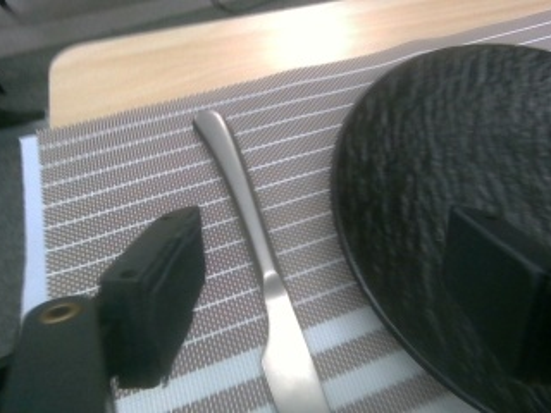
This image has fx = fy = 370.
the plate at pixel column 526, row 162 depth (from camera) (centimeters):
19
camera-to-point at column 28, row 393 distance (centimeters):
5
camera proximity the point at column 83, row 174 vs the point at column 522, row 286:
point at column 522, row 286
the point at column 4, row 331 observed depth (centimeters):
82
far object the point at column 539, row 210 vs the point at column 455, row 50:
point at column 455, row 50
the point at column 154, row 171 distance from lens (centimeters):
20
